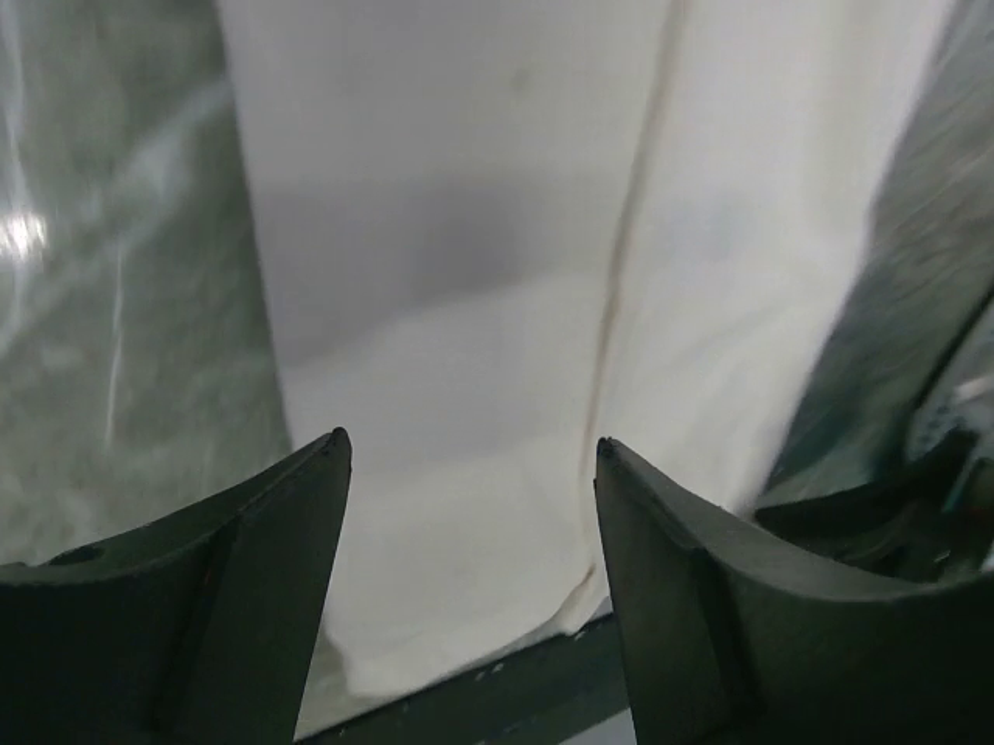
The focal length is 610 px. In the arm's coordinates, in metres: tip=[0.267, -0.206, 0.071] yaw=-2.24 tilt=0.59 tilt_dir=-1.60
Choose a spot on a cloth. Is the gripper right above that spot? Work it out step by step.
Cloth: pixel (451, 154)
Where the gripper would land: (391, 347)
Error right in the picture ≈ 0.020 m
Error up in the picture ≈ 0.058 m
Picture right, in the arm's axes = (cos(yaw), sin(yaw)) = (cos(-2.24), sin(-2.24)) = (-0.620, -0.784)
Picture up, in the arm's axes = (-sin(yaw), cos(yaw)) = (0.784, -0.620)
Move = error right · picture right + error up · picture up = 0.020 · (-0.620, -0.784) + 0.058 · (0.784, -0.620) = (0.033, -0.052) m
Goal = tip + move = (0.267, -0.206) + (0.033, -0.052) = (0.300, -0.258) m
Length of the move = √(0.033² + (-0.052)²) = 0.062 m
Lined up (within 0.02 m)? 0.062 ≥ 0.02, so no
